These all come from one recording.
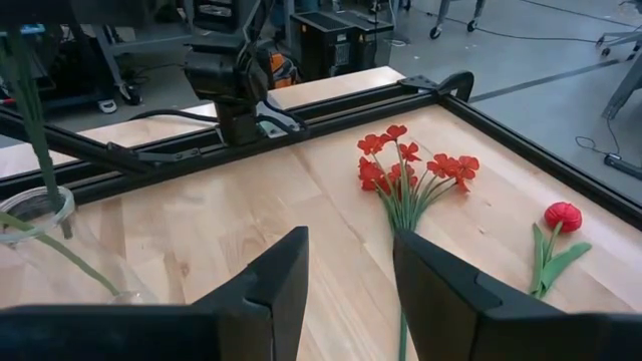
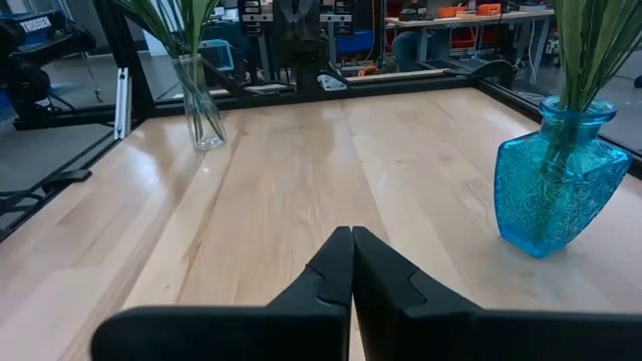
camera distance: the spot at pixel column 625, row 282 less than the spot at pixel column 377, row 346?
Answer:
No
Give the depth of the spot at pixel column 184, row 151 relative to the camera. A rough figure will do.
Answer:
It's 53 cm away.
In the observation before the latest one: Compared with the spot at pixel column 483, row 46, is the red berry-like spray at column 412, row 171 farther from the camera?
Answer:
No
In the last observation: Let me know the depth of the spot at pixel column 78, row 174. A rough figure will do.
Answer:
Roughly 47 cm from the viewpoint.
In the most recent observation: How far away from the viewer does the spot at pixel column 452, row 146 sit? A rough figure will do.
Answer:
Estimated at 47 cm.
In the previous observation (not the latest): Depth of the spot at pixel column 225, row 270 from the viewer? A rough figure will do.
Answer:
Roughly 33 cm from the viewpoint.
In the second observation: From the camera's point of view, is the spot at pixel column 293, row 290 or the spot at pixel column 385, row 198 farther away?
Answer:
Probably the spot at pixel column 385, row 198.
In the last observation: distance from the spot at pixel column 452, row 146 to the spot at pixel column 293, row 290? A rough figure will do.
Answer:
46 cm
